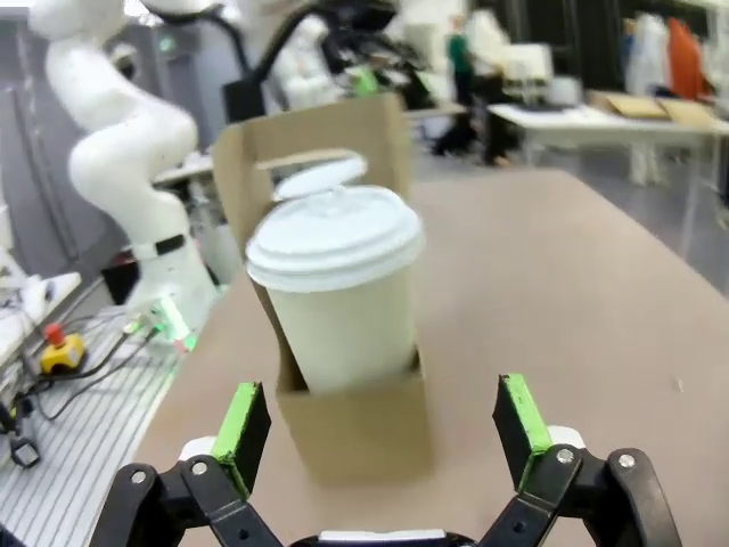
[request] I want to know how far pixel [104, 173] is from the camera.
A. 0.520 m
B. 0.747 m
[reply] A
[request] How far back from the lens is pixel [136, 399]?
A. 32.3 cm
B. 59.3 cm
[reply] B
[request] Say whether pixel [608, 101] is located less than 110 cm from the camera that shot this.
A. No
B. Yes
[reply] A
